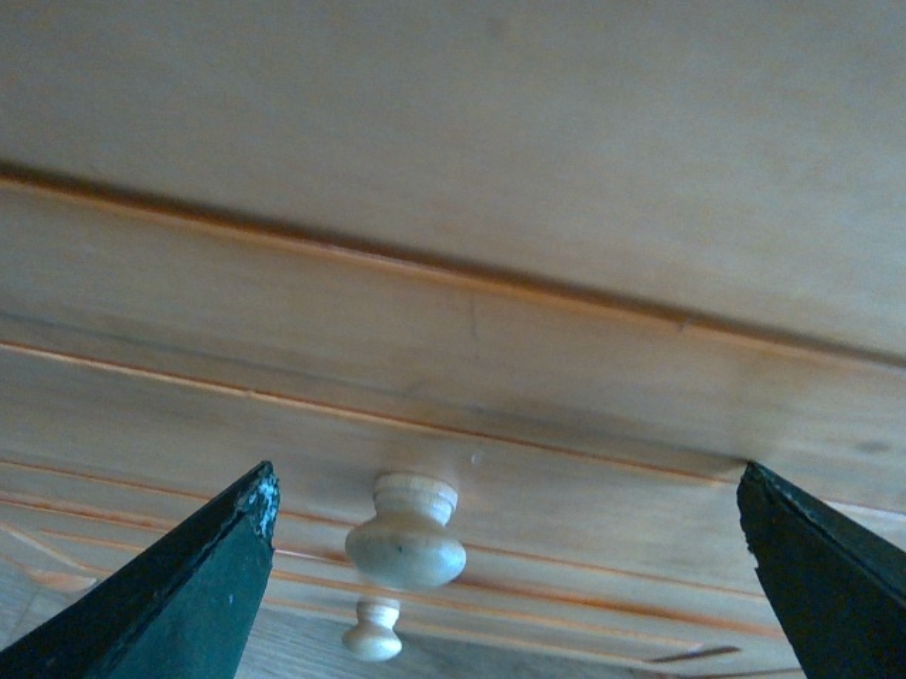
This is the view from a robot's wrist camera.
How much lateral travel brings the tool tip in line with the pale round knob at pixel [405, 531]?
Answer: left: 1.7 centimetres
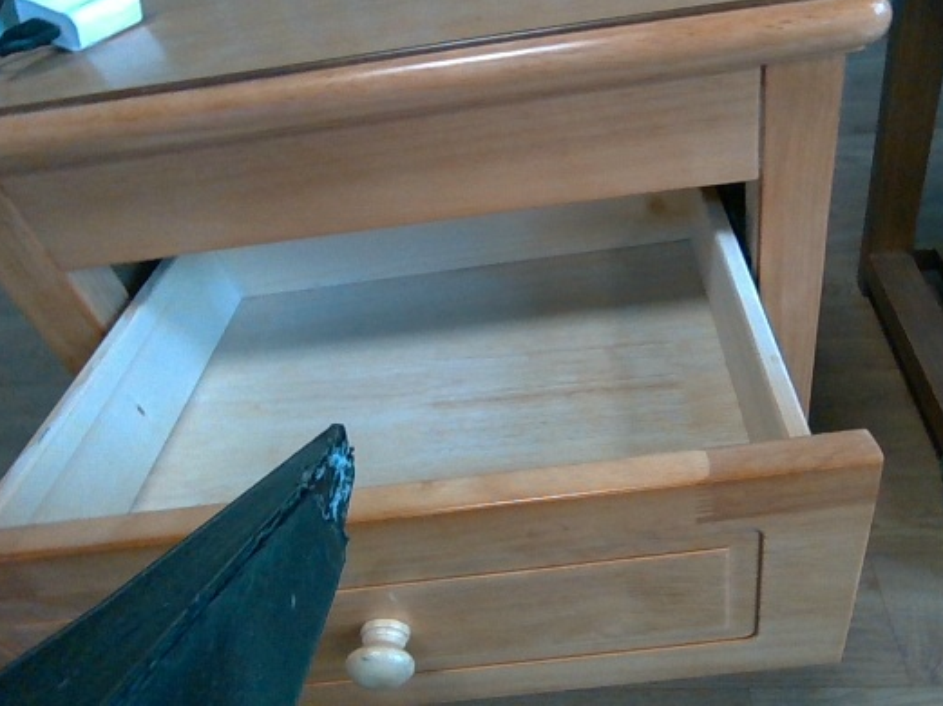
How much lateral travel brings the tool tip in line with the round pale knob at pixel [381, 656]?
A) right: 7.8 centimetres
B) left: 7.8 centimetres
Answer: B)
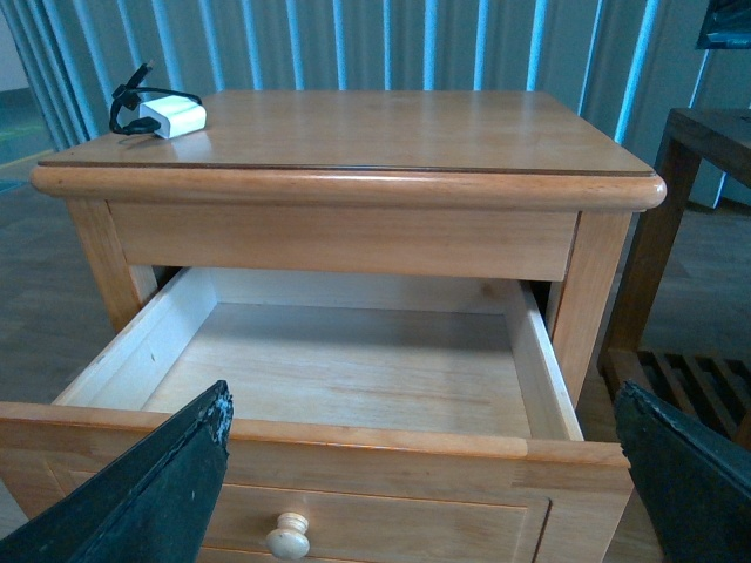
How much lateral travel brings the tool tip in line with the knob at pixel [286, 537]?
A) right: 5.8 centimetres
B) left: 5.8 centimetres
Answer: B)
